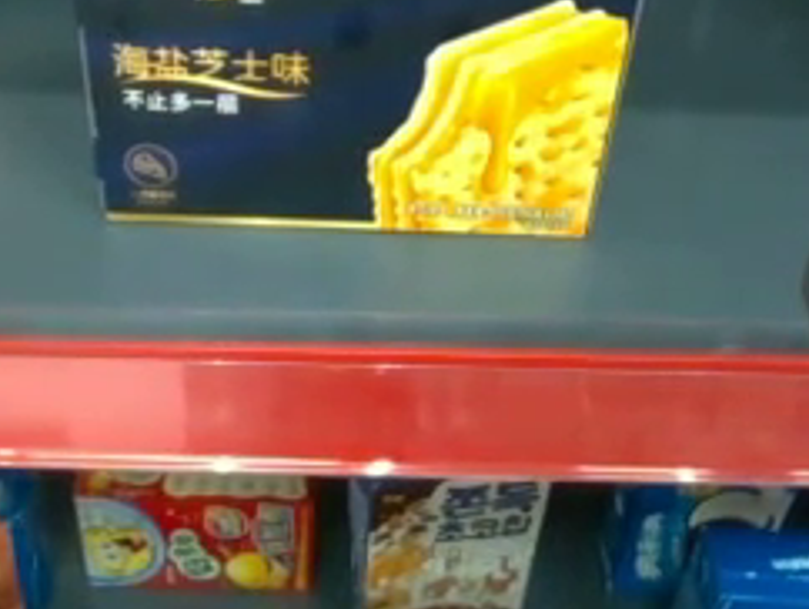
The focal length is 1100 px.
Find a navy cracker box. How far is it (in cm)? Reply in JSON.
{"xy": [362, 51], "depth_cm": 30.4}
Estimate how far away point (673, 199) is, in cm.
36.5
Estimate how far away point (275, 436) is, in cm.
31.6
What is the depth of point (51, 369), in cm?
31.2
